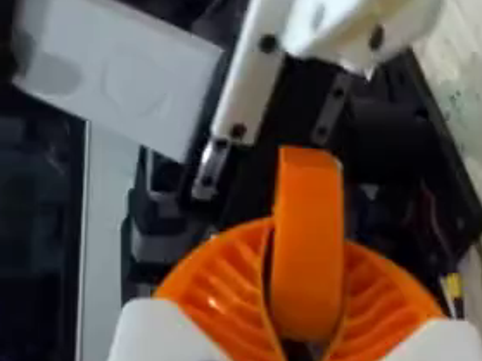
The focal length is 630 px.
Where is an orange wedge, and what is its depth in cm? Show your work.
Pixel: (308, 242)
Endpoints: (272, 243), (343, 246)
Span in the image = sqrt((343 - 272)**2 + (246 - 243)**2) = 71 px
Real span ~ 2.0 cm
Distance from the camera = focal length * real span / span in the image = 630 * 2.0 / 71 = 17.7 cm
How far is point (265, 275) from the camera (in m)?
0.17
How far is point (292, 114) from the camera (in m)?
0.28
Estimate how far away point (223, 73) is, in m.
0.27
